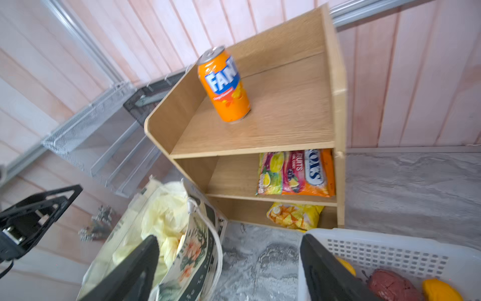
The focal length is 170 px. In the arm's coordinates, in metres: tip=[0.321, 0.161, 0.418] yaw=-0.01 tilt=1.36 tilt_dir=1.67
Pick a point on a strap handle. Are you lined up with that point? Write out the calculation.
Strap handle: at (219, 252)
Spot straight below the gripper: below the picture
Offset right in the picture ≈ -0.172 m
Offset up in the picture ≈ 0.122 m
Picture right, in the arm's axes = (cos(yaw), sin(yaw)) = (cos(-0.01), sin(-0.01)) = (1.000, -0.010)
Picture up, in the arm's axes = (-sin(yaw), cos(yaw)) = (0.010, 1.000)
Move = offset right × picture right + offset up × picture up = -0.172 × (1.000, -0.010) + 0.122 × (0.010, 1.000) = (-0.171, 0.124) m
New position = tip + move = (0.321, 0.161) + (-0.171, 0.124) = (0.150, 0.285) m
Distance to move = √((-0.171)² + 0.124²) = 0.211 m
Lined up (within 0.02 m)? 0.211 ≥ 0.02, so no
